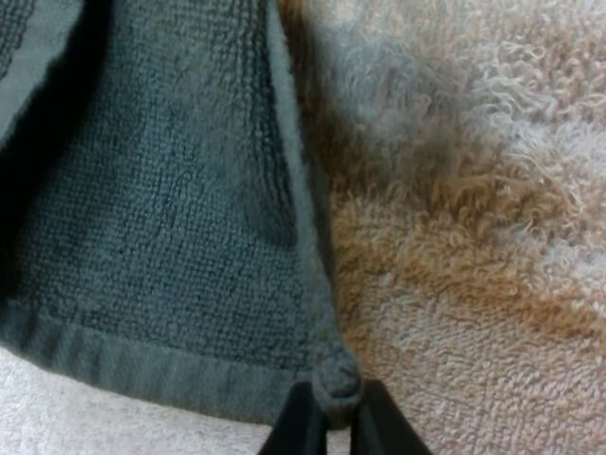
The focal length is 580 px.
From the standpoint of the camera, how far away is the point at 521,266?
171 mm

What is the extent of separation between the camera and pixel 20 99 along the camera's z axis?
0.153 meters

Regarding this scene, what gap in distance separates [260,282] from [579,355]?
99mm

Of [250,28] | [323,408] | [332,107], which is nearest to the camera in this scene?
[323,408]

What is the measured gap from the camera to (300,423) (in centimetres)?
7.0

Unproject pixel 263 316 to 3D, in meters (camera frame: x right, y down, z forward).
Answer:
(-0.012, 0.021, 0.150)

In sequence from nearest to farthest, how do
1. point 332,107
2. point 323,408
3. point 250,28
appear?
point 323,408 < point 250,28 < point 332,107

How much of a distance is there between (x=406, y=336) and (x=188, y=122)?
91 millimetres

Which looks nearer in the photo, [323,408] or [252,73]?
[323,408]

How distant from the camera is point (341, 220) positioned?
0.176m

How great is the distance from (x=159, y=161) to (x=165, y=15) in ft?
0.118

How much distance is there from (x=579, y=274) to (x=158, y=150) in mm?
124

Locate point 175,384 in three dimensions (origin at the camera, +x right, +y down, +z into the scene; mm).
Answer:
(-36, 40, 156)

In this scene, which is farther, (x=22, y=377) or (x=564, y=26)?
(x=22, y=377)

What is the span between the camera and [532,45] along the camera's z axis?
0.528ft

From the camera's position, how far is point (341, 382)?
0.080 meters

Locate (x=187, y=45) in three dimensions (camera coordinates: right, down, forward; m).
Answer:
(-0.029, -0.046, 0.140)

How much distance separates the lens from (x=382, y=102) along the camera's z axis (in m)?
0.169

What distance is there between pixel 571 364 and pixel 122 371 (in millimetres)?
130

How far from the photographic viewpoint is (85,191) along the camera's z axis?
0.516 ft

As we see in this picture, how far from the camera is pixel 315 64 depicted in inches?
6.66

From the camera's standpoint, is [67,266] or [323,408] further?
[67,266]

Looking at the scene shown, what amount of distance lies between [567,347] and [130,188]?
134 mm
